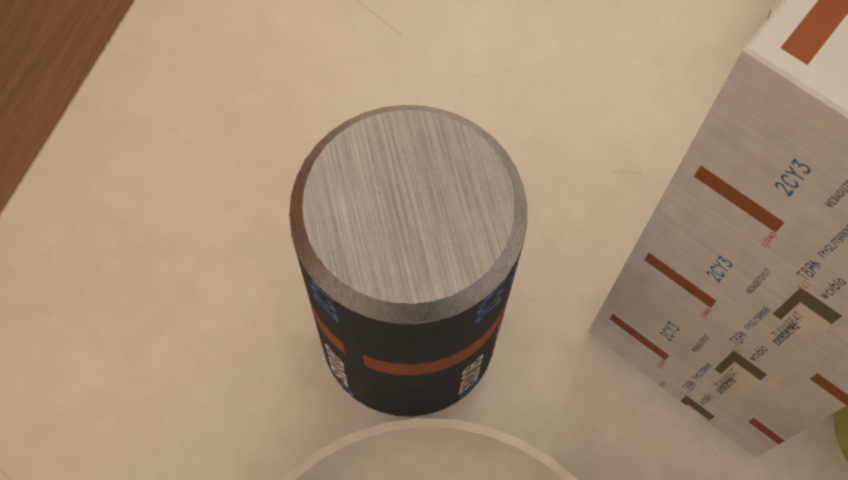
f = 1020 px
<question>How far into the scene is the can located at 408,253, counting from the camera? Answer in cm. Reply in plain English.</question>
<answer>Somewhere near 27.3 centimetres.</answer>
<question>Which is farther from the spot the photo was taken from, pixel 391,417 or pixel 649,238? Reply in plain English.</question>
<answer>Pixel 391,417, by depth.</answer>
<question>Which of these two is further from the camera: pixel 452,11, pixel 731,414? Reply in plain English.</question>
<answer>Pixel 452,11 is deeper.</answer>
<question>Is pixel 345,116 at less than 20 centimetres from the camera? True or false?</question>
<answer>false</answer>
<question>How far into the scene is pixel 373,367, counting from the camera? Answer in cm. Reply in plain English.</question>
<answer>The camera is 31.8 centimetres from pixel 373,367.</answer>
